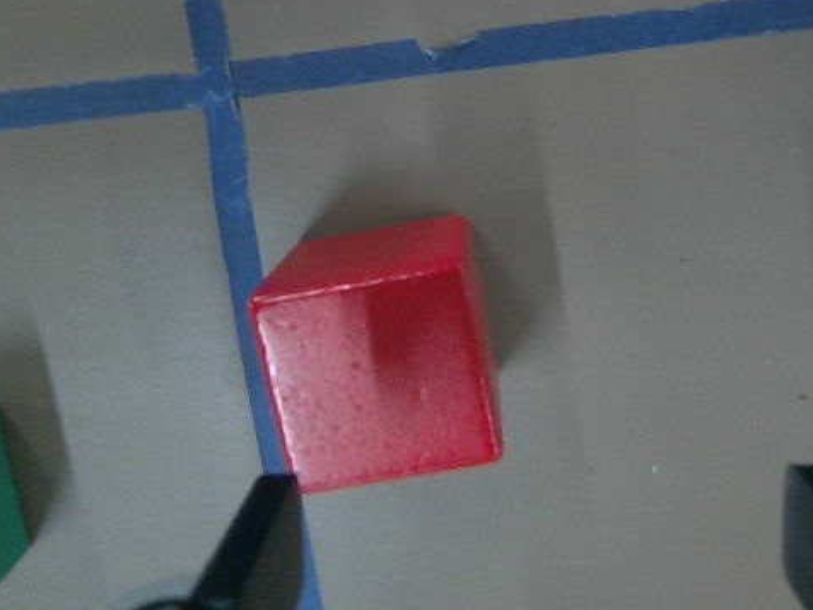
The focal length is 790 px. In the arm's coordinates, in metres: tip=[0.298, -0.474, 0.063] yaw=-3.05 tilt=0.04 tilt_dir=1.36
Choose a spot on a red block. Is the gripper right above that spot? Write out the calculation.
Red block: pixel (369, 318)
Spot straight below the gripper: (524, 374)
Error right in the picture ≈ -0.036 m
Error up in the picture ≈ 0.031 m
Picture right, in the arm's axes = (cos(yaw), sin(yaw)) = (cos(-3.05), sin(-3.05)) = (-0.996, -0.091)
Picture up, in the arm's axes = (-sin(yaw), cos(yaw)) = (0.091, -0.996)
Move = error right × picture right + error up × picture up = -0.036 × (-0.996, -0.091) + 0.031 × (0.091, -0.996) = (0.039, -0.028) m
Target = tip + move = (0.298, -0.474) + (0.039, -0.028) = (0.337, -0.502) m
Length of the move = √(0.039² + (-0.028)²) = 0.048 m
Lined up (within 0.02 m)? 0.048 ≥ 0.02, so no
